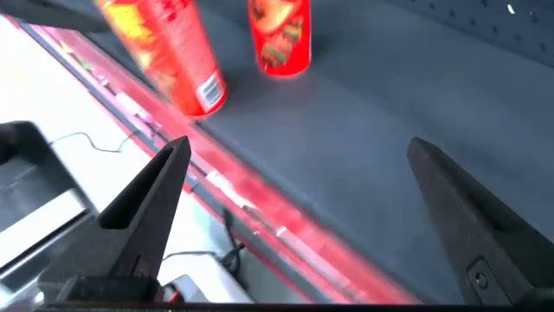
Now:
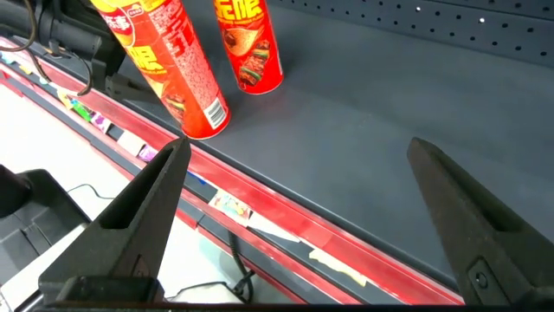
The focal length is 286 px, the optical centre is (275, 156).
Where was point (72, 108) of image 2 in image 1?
[71, 53]
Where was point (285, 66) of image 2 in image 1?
[315, 49]
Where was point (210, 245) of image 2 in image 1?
[203, 212]
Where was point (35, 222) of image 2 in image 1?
[20, 180]
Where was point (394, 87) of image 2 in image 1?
[437, 93]
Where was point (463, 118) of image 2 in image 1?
[513, 142]
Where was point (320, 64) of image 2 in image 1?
[355, 51]
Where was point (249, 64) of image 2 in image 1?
[276, 42]
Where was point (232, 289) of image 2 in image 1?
[221, 259]
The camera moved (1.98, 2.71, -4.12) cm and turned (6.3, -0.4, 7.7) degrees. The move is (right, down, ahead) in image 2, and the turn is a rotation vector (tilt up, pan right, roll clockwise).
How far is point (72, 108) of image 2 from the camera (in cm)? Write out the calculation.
Same point in image 1: (71, 53)
Lens distortion: small
Without the rotation = (71, 53) rotated by (-6.3, 0.4, -7.7) degrees = (70, 114)
Parallax in y = 114 - 108 = 6 px, too small to triangulate
Depth ≈ 103.8 cm
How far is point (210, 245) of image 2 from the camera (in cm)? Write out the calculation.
Same point in image 1: (203, 212)
Lens distortion: small
Without the rotation = (203, 212) rotated by (-6.3, 0.4, -7.7) degrees = (214, 255)
Parallax in y = 255 - 245 = 10 px
Pixels from centre = 255 - 156 = 99 px
Depth = (focal length × move down - pixels from centre × move ahead) / parallax = (286 × 2.71 - 99 × (-4.12)) / 10 = (775.06 - (-407.88)) / 10 = 1182.94 / 10 = 118.3 cm
